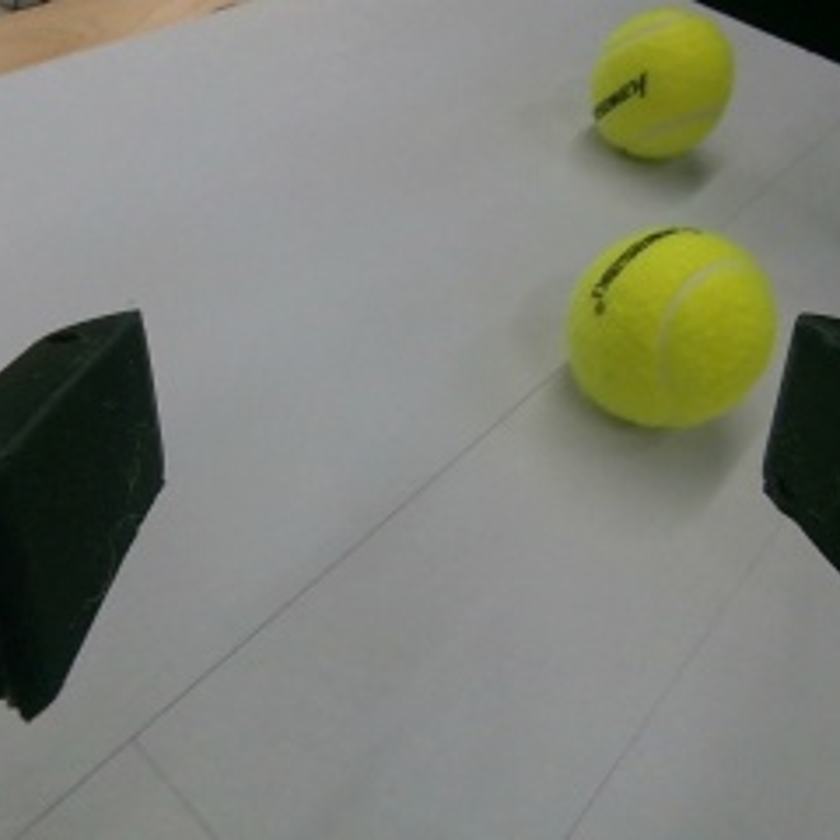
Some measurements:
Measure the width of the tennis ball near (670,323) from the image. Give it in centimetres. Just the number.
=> 6.2
